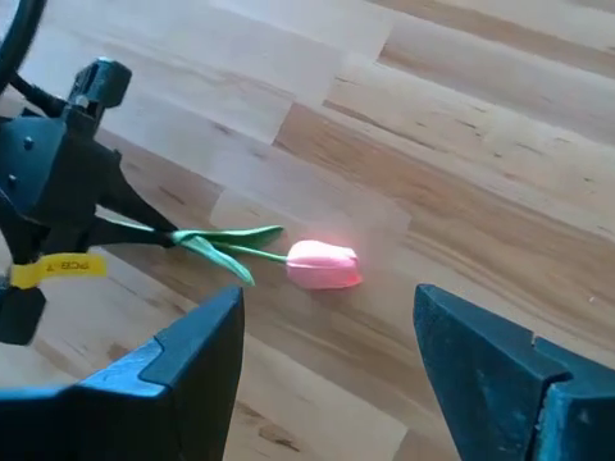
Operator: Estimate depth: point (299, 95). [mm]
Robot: Roughly 319 millimeters.
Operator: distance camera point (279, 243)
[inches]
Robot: Roughly 12.0 inches.
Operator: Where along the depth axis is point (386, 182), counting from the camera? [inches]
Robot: Roughly 11.7 inches.
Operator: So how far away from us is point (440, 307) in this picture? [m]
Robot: Roughly 0.090 meters.
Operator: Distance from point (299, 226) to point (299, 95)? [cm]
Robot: Roughly 10.2 centimeters.
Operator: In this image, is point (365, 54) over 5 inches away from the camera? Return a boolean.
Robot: True
